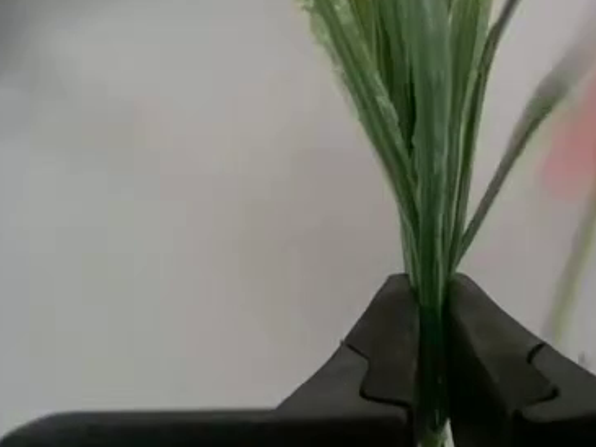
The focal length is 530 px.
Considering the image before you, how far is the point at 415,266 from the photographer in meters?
0.106

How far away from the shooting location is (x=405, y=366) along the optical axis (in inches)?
2.61

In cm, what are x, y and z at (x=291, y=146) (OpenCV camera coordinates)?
(-0.3, -4.4, 30.6)

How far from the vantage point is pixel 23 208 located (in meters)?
0.347

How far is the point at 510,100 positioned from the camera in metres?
0.275

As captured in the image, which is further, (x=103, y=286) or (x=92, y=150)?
(x=92, y=150)

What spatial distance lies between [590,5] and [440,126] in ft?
0.824

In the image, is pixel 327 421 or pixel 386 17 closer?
pixel 327 421

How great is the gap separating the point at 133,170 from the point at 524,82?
234mm

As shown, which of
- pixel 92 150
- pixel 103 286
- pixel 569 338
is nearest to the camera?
pixel 569 338

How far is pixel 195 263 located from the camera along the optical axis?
0.958ft

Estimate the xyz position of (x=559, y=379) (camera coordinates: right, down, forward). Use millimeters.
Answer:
(32, 19, 61)

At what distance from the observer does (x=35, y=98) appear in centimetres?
38.9

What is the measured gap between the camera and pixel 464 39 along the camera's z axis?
0.357ft

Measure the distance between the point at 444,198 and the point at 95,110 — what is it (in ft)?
1.027

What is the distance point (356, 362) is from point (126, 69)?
35.2cm

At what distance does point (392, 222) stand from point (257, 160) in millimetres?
90

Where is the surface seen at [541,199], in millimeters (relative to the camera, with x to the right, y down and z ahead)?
(120, -12, 247)

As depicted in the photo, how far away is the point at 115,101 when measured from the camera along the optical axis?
0.364 meters

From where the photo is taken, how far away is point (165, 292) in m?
0.290

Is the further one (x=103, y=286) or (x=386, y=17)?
(x=103, y=286)

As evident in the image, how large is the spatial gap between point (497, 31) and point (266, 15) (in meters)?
0.152

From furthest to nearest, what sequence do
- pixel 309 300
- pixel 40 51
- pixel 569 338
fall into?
pixel 40 51 > pixel 309 300 > pixel 569 338
